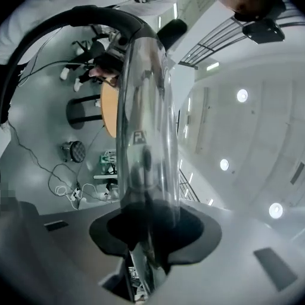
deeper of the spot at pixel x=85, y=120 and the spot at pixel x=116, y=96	the spot at pixel x=116, y=96
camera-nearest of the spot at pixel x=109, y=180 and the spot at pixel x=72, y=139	the spot at pixel x=72, y=139
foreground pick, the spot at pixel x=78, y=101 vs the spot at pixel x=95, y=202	the spot at pixel x=78, y=101
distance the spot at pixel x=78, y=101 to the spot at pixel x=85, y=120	0.5 m
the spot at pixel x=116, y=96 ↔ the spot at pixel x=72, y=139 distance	1.2 m
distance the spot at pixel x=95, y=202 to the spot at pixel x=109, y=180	0.8 m
